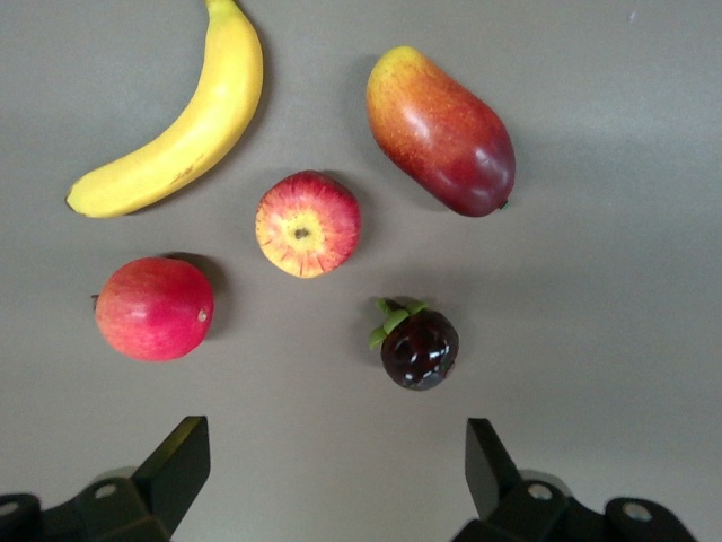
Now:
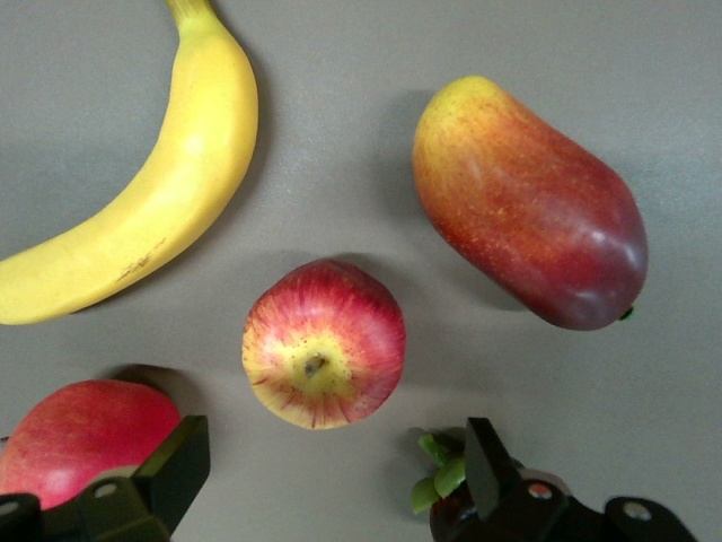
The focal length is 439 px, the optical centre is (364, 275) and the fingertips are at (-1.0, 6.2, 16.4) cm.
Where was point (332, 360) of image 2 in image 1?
[313, 230]
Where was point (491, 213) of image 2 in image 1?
[410, 135]
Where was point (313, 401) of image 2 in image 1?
[300, 255]
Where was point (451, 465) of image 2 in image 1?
[394, 313]
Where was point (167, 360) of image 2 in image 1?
[199, 249]
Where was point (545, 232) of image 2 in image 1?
[443, 146]
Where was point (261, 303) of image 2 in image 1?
[267, 193]
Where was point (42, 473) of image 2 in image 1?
[130, 303]
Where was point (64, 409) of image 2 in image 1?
[138, 270]
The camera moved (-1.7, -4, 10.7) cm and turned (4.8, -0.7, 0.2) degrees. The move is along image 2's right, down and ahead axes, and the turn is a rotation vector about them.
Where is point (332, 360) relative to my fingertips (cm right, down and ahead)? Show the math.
Match in image 1: (313, 230)
Lens distortion: small
Without the rotation = (313, 230) rotated by (-4.8, 0.7, -0.2) degrees = (319, 267)
Disparity in y = 267 - 360 = -93 px
Pixels from centre = 267 - 275 = -8 px
Depth = (focal length × move down - pixels from centre × move ahead) / disparity = (439 × (-4) - (-8) × 10.7) / (-93) = (-1756 - (-85.6)) / (-93) = -1670.4 / (-93) = 18.0 cm
Right of the camera = (x - centre x) × depth / focal length = (332 - 364) × 18.0 / 439 = -1.3 cm
Down from the camera = (y - centre y) × depth / focal length = (360 - 275) × 18.0 / 439 = 3.5 cm
Offset = (right, down, depth) - fingertips = (-1.3, 3.5, 18.0) - (-1.0, 6.2, 16.4) = (-0.3, -2.7, 1.6) cm
Would the fingertips close on that exact spot? no
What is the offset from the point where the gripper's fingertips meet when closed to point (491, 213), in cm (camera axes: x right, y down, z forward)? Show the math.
Match in image 1: (410, 135)
Lens distortion: small
Without the rotation = (410, 135) rotated by (-4.8, 0.7, -0.2) degrees = (414, 174)
Disparity in x = 414 - 491 = -77 px
Pixels from centre = 414 - 364 = 50 px
Depth = (focal length × move right - pixels from centre × move ahead) / disparity = (439 × (-1.7) - 50 × 10.7) / (-77) = (-746.3 - 535) / (-77) = -1281.3 / (-77) = 16.6 cm
Right of the camera = (x - centre x) × depth / focal length = (491 - 364) × 16.6 / 439 = 4.8 cm
Down from the camera = (y - centre y) × depth / focal length = (213 - 275) × 16.6 / 439 = -2.3 cm
Offset = (right, down, depth) - fingertips = (4.8, -2.3, 16.6) - (-1.0, 6.2, 16.4) = (5.8, -8.5, 0.2) cm
Would the fingertips close on that exact spot? no
